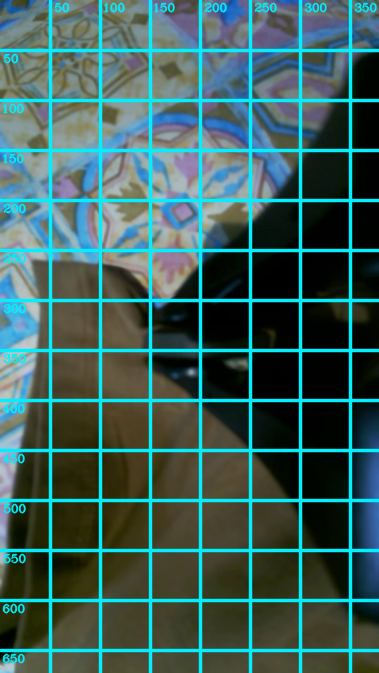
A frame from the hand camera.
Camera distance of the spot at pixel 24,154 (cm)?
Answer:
12 cm
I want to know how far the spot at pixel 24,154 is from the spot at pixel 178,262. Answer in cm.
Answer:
8 cm
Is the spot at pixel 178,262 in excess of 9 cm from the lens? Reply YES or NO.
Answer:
YES
